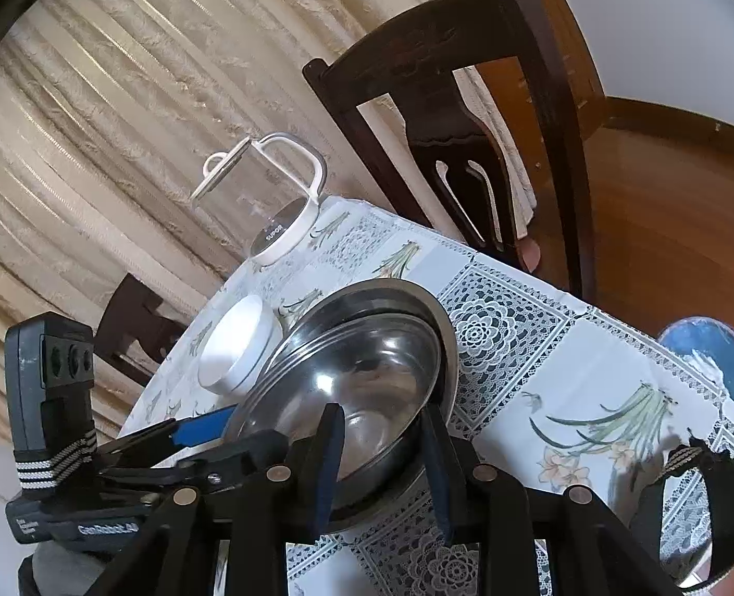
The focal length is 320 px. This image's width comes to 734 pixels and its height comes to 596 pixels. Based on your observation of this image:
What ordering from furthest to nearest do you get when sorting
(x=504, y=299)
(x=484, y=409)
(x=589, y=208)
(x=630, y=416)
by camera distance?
(x=589, y=208), (x=504, y=299), (x=484, y=409), (x=630, y=416)

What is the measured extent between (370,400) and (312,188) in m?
0.43

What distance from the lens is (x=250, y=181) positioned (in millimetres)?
513

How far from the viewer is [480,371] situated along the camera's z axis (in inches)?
7.24

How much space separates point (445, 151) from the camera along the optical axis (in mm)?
419

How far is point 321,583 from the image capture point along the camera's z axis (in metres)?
0.14

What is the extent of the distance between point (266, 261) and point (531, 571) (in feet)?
1.73

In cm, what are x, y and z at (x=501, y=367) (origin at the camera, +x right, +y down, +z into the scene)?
(8.0, 4.0, 17.6)

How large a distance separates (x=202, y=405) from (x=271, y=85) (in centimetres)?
77.2

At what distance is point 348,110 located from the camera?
48.5 centimetres

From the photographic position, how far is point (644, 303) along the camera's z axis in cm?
71.6

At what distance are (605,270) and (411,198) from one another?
2.547ft

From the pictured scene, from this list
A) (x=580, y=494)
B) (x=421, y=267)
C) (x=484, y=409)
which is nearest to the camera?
(x=580, y=494)

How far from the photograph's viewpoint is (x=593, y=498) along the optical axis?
55 millimetres

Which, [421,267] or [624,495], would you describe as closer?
[624,495]

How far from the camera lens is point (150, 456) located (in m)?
0.15

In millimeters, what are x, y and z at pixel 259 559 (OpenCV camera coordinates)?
(-22, 51, 45)

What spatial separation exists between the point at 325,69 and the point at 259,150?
0.18 metres

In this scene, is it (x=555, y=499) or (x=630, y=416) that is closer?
(x=555, y=499)

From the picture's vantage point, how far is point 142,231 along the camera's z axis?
62.6cm

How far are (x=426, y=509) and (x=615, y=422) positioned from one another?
0.11m

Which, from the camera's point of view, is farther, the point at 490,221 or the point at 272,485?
the point at 490,221

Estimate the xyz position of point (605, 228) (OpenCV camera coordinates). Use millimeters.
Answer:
(898, -292, 960)
